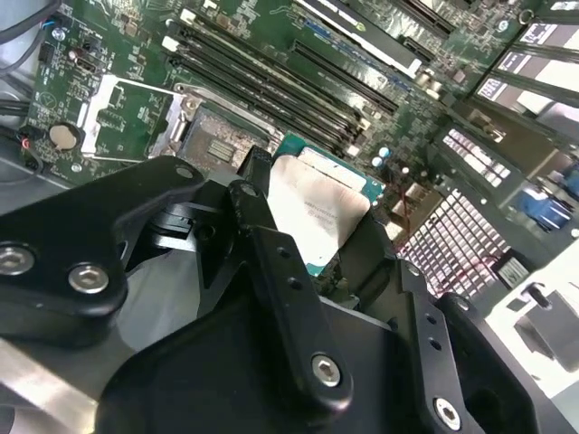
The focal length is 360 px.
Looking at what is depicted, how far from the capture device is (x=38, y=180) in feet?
0.954

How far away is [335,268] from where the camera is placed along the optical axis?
0.352 meters

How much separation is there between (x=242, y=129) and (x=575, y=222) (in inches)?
8.55

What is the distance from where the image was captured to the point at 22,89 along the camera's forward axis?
0.278 metres

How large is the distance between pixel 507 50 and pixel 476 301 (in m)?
0.184

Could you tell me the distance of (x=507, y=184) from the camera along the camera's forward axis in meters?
0.196

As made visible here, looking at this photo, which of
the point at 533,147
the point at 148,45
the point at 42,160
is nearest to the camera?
the point at 533,147

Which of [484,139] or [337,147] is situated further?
[337,147]

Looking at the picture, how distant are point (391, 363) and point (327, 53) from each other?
22.9 centimetres

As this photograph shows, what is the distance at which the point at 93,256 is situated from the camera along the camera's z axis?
68 mm

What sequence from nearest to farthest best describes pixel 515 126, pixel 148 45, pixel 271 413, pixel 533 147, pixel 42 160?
1. pixel 271 413
2. pixel 533 147
3. pixel 515 126
4. pixel 148 45
5. pixel 42 160

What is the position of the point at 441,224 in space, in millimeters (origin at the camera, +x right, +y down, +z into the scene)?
(113, 8, 265)

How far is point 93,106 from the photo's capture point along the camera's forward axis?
0.733 ft

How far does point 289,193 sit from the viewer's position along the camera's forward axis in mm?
143

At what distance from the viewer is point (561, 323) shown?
262 millimetres

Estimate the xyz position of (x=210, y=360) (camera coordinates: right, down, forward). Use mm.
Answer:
(-14, 26, 65)

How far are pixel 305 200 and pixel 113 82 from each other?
15.9 centimetres

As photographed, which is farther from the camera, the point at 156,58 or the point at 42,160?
the point at 42,160

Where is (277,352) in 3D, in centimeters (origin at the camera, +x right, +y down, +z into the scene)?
(-0.2, 2.6, 6.7)

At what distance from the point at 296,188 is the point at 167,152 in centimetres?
18.1

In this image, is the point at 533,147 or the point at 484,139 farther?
the point at 484,139

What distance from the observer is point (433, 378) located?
0.248 ft

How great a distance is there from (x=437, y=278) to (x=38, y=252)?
0.769 feet
